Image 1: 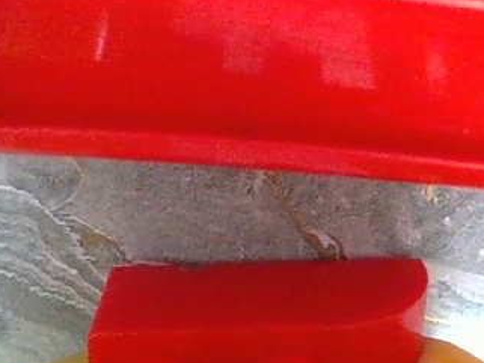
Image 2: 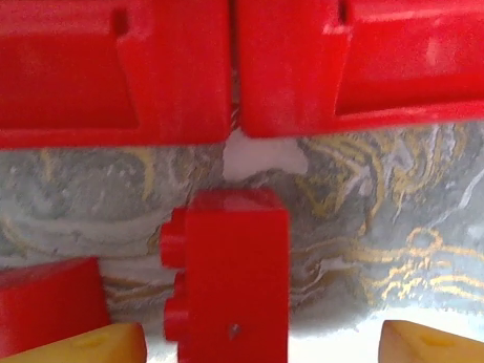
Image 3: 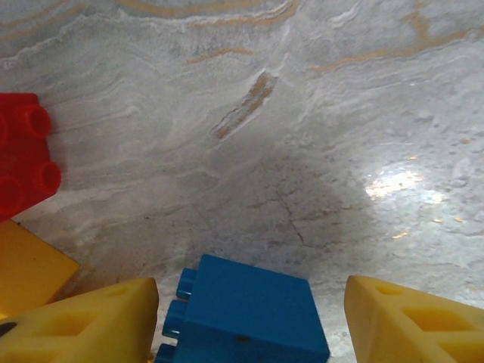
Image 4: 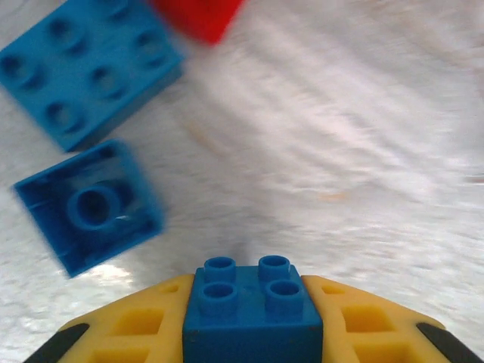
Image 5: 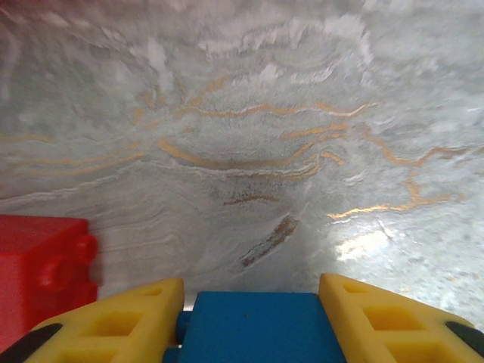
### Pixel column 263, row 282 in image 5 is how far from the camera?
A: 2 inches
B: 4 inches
B

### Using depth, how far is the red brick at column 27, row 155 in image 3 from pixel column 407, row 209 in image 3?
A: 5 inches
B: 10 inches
A

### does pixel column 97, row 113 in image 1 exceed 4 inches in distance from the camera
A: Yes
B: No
B

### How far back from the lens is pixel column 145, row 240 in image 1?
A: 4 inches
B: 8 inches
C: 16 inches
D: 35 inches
A

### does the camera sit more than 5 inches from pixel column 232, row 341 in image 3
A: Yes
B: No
B

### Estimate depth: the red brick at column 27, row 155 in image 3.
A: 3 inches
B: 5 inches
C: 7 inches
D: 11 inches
A

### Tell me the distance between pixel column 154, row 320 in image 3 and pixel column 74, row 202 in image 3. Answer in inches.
2 inches

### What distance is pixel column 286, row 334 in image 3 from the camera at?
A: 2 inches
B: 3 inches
B

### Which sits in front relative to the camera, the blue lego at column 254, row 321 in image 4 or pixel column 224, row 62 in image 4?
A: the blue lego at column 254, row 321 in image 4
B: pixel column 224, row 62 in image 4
A

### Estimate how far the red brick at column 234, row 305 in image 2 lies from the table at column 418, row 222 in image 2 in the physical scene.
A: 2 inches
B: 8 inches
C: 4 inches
A

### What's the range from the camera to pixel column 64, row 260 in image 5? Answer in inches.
3 inches

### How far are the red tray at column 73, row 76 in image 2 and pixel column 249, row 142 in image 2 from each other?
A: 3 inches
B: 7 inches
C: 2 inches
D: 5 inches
C

